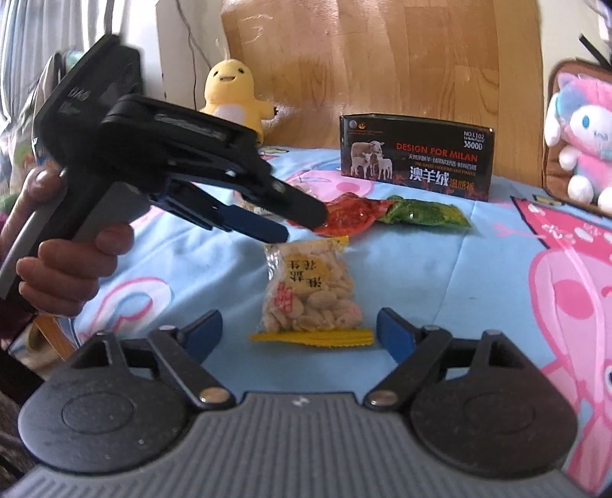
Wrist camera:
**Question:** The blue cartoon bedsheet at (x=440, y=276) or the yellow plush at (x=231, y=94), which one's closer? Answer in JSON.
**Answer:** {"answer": "blue cartoon bedsheet"}

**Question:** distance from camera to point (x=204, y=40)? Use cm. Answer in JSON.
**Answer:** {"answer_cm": 66.3}

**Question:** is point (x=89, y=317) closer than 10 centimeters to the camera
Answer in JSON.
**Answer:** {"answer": false}

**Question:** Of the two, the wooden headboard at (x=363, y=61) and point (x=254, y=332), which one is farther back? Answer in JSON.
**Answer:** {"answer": "wooden headboard at (x=363, y=61)"}

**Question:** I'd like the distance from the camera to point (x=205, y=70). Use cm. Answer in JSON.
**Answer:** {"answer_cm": 72.3}

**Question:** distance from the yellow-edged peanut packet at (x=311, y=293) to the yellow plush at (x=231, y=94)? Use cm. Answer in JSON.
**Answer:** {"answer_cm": 52.3}

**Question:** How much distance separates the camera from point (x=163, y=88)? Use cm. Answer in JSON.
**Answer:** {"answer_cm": 66.8}

